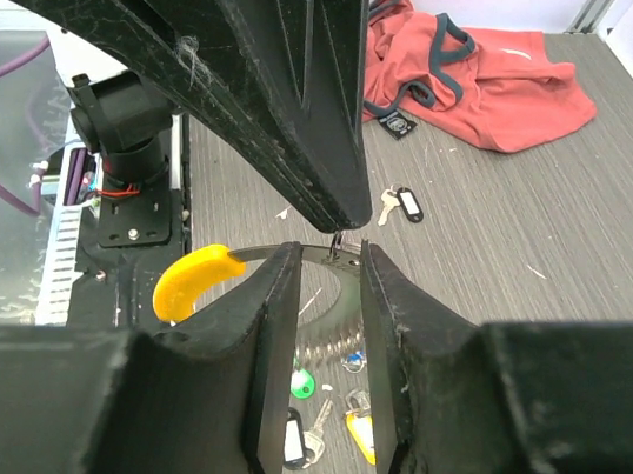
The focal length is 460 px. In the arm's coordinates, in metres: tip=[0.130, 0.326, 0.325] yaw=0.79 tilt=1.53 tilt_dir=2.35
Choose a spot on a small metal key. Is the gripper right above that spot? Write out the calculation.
Small metal key: at (314, 444)
Spot straight below the gripper: (329, 252)
Gap right in the image ≈ 0.033 m, after correcting for the viewing angle (in raw pixels, the point is left of the landing spot)
Gap up in the image ≈ -0.007 m
Image right, in the arm's axes = (cos(yaw), sin(yaw)) = (cos(0.79), sin(0.79)) = (0.704, 0.710)
Image up, in the arm's axes = (-sin(yaw), cos(yaw)) = (-0.710, 0.704)
Move = gap right × image right + gap up × image up = 0.033 × (0.704, 0.710) + (-0.007) × (-0.710, 0.704) = (0.028, 0.019) m
New position = tip + move = (0.130, 0.326) + (0.028, 0.019) = (0.158, 0.345) m
Distance to move = √(0.028² + 0.019²) = 0.034 m
Lined up (within 0.02 m)? 0.034 ≥ 0.02, so no
